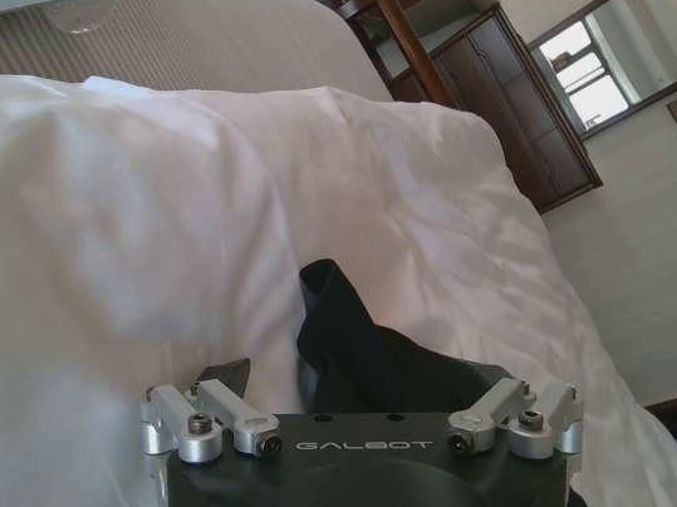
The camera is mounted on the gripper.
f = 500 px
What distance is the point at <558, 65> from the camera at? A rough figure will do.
About 3.1 m.
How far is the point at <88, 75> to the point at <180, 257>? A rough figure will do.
About 0.4 m.
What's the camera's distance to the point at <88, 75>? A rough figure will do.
About 0.5 m.
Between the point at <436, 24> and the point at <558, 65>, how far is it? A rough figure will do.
About 0.8 m.
